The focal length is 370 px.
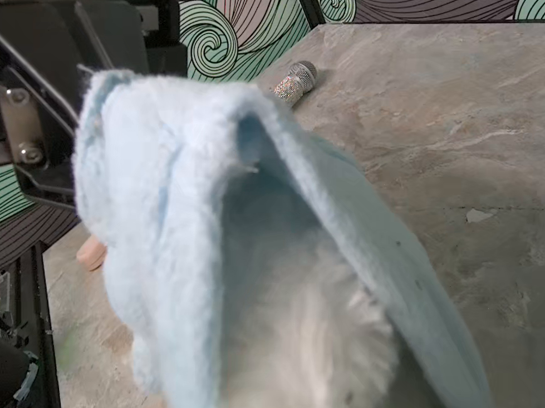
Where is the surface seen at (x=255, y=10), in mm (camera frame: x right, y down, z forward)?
(-36, -401, 784)

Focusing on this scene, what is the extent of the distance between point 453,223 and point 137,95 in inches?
13.10

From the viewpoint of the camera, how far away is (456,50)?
1.683 feet

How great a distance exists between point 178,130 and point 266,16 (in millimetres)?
830

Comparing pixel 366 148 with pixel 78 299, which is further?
pixel 78 299

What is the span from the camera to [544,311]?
270mm

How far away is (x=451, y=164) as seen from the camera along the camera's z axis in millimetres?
390

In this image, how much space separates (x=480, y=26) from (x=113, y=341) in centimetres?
63.1

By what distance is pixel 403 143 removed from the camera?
1.450 ft

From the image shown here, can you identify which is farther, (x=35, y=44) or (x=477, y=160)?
(x=477, y=160)

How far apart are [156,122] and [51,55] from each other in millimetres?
64

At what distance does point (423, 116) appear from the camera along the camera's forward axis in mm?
457

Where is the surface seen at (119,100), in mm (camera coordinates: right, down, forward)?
(-33, -21, 79)

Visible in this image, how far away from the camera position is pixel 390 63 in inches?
22.54

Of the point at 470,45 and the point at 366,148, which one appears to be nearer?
the point at 366,148

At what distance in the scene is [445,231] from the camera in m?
0.345

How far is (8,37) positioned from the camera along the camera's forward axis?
0.351ft
